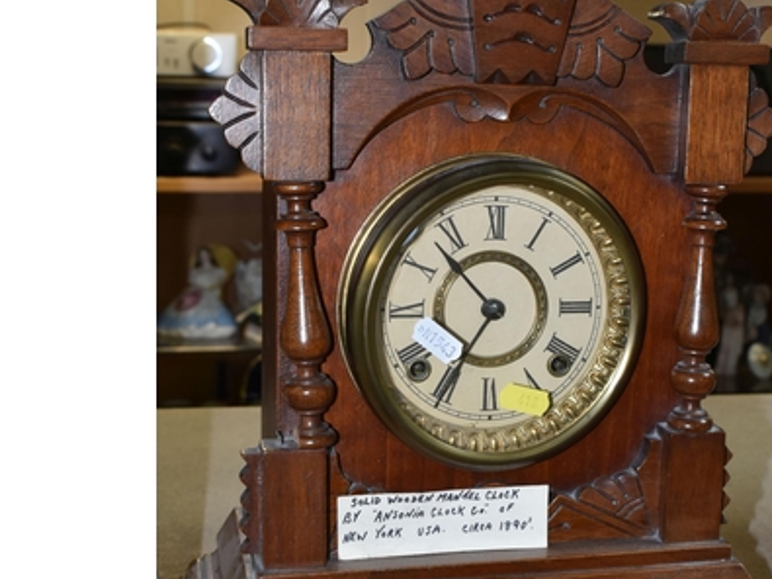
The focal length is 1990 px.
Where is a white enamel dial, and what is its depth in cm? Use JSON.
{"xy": [493, 310], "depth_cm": 99.1}
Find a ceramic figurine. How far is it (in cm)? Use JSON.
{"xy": [200, 304], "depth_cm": 250.8}
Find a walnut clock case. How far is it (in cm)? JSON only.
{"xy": [497, 298], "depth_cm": 99.1}
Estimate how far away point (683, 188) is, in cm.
102.6
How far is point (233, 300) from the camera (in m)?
2.631
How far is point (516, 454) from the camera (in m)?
1.004
